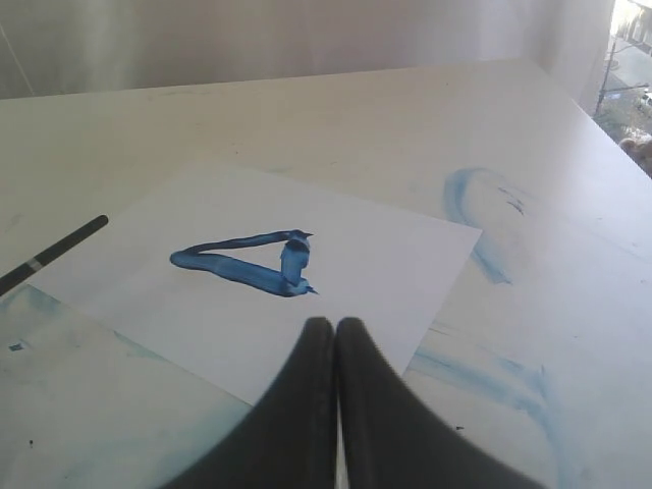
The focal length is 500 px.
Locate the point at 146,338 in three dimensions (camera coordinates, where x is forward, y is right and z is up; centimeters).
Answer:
(33.5, -11.9, -7.7)

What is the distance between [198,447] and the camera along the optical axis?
0.884 feet

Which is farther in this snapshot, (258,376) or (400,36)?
(400,36)

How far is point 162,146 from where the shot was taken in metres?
0.569

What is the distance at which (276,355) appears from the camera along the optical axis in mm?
315

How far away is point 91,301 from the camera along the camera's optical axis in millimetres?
370

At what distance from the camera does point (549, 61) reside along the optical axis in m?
0.753

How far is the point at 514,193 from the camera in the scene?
43.7 centimetres

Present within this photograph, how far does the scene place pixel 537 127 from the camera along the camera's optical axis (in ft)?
1.739

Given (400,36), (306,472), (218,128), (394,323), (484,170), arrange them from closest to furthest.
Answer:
(306,472)
(394,323)
(484,170)
(218,128)
(400,36)

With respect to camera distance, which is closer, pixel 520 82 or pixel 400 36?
pixel 520 82

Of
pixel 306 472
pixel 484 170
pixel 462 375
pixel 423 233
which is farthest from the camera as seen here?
pixel 484 170

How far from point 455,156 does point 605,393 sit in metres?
0.273

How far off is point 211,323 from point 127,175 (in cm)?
24.9

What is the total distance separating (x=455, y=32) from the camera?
2.436 feet

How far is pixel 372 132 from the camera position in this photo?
552mm

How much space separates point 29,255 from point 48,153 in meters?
0.202

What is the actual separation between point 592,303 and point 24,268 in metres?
0.423

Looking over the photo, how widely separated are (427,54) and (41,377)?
65.9 centimetres

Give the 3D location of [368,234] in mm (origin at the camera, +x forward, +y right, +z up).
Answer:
(407, 35, -10)

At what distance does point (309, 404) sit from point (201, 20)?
0.769m

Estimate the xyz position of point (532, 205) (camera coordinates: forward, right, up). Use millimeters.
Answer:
(420, 173, 14)

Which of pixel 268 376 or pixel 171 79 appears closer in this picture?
pixel 268 376
